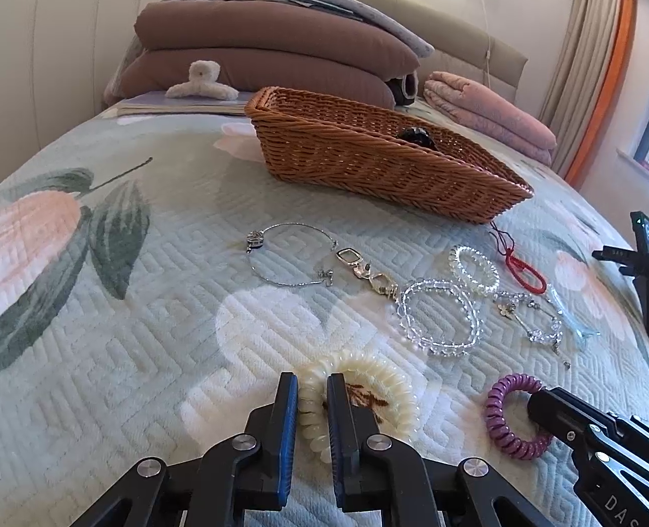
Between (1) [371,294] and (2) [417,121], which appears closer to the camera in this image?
(1) [371,294]

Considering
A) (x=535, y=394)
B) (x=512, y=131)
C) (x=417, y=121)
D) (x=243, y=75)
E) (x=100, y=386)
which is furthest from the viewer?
(x=512, y=131)

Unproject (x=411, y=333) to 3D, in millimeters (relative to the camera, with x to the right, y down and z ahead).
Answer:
(49, 38, 166)

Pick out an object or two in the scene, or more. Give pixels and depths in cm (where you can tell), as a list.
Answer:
- cream coil hair tie [363, 400]
- pink blanket [487, 108]: 110.2 cm

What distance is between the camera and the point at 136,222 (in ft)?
0.616

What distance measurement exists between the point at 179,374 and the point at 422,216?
24.0 cm

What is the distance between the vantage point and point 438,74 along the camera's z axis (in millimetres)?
1325

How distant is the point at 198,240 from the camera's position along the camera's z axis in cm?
18.5

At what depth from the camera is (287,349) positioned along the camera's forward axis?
0.456 ft

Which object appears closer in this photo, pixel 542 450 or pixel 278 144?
pixel 542 450

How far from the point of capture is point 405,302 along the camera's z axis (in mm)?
184

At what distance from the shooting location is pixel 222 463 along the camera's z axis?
60 mm

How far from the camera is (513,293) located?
222 mm

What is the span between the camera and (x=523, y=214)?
398mm

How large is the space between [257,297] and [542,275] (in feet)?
0.927

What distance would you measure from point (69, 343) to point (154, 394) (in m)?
0.057

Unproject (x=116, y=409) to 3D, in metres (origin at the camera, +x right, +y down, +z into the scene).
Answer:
(-0.085, 0.057, 0.096)

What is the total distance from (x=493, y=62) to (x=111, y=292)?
217.7 cm
